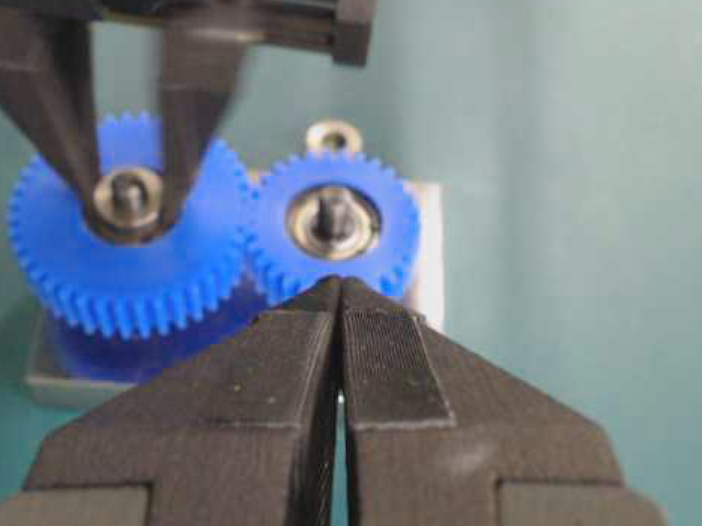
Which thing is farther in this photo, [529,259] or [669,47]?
[669,47]

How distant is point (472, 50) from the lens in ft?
1.470

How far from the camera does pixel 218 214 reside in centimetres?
32.0

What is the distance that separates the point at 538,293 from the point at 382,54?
0.456 feet

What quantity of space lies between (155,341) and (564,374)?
0.152 m

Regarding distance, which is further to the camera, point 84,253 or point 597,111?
point 597,111

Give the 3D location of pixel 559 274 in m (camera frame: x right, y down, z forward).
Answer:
(0.084, 0.005, 0.386)

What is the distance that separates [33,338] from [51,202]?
0.052 meters

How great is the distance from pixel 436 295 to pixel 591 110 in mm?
136

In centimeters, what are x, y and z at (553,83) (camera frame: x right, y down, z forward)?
(9.4, -8.3, 44.0)

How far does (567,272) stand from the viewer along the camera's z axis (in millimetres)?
386

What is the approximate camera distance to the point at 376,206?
1.072 ft

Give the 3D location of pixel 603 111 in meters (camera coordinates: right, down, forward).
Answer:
(0.115, -0.069, 0.433)

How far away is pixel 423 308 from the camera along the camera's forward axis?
351mm

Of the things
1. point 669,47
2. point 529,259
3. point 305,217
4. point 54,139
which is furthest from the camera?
point 669,47

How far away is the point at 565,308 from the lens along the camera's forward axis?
0.377 metres

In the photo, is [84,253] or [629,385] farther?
[629,385]

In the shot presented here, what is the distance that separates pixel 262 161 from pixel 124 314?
0.121 meters

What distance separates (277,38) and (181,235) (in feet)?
0.278

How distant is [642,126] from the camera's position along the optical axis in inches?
16.90

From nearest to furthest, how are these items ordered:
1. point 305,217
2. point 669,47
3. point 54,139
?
point 54,139, point 305,217, point 669,47

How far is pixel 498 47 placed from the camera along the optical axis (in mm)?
450

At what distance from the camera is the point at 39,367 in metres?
0.330
